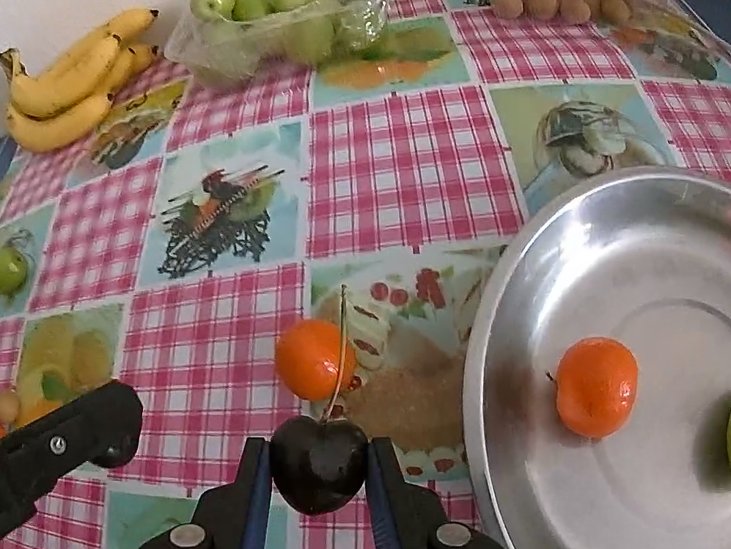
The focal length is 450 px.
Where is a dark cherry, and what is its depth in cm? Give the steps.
Pixel: (317, 462)
Endpoints: (315, 514), (319, 422)
Apparent size = √((319 − 315)² + (514 − 422)²) = 92 px
Real size ≈ 2.5 cm
Distance = focal length × real size / apparent size = 450 × 2.5 / 92 = 12.2 cm
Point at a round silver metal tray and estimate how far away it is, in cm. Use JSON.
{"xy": [671, 263], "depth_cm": 17.8}
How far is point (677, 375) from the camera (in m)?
0.16
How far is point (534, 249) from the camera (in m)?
0.18
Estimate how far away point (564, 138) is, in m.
0.23
